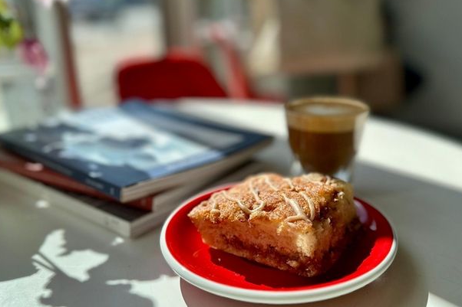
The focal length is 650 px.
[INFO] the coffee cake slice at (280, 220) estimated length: 11.7 centimetres
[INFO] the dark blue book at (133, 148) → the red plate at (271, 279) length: 21.9 centimetres
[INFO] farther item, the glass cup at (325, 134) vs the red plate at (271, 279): the glass cup
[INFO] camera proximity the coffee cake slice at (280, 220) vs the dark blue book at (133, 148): the coffee cake slice
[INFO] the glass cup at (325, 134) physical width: 6.6 centimetres
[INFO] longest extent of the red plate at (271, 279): 15.3 centimetres
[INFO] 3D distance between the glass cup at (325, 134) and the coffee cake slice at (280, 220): 13.5 centimetres
